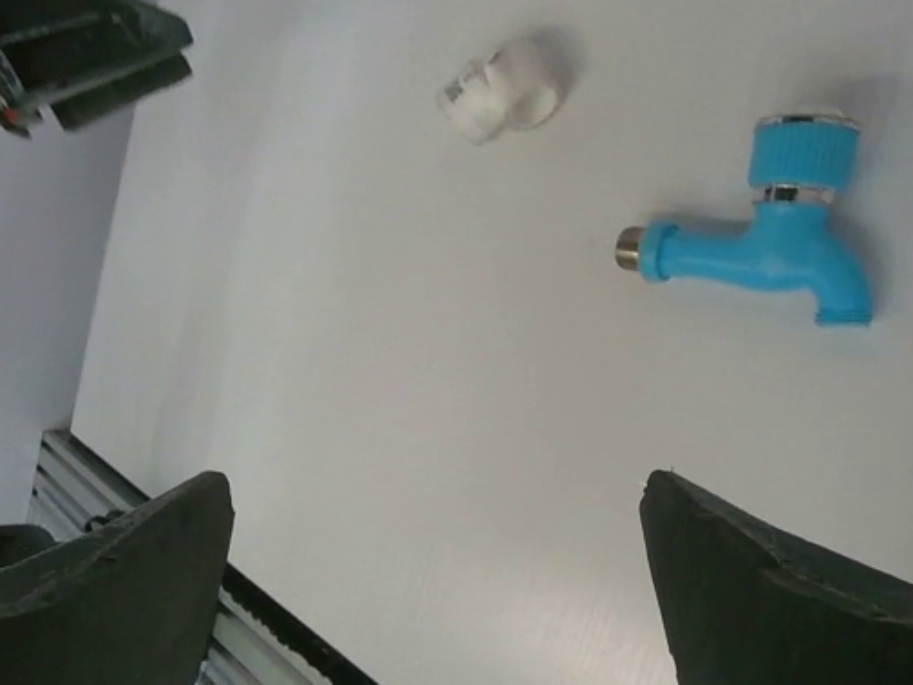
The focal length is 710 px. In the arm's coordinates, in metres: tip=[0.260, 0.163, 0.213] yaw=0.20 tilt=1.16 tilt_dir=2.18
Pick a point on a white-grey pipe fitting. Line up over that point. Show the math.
White-grey pipe fitting: pixel (501, 91)
Going straight down, the gripper lands at: (755, 481)
Offset right in the image ~ -0.109 m
Offset up in the image ~ 0.204 m
Image right, in the arm's axes = (cos(yaw), sin(yaw)) = (cos(0.20), sin(0.20)) = (0.980, 0.199)
Image up, in the arm's axes = (-sin(yaw), cos(yaw)) = (-0.199, 0.980)
Move = offset right * image right + offset up * image up = -0.109 * (0.980, 0.199) + 0.204 * (-0.199, 0.980) = (-0.147, 0.178) m
New position = tip + move = (0.260, 0.163) + (-0.147, 0.178) = (0.113, 0.341) m
Distance to move = sqrt((-0.147)**2 + 0.178**2) = 0.231 m
Lined up before the move (within 0.02 m)? 0.231 >= 0.02, so no
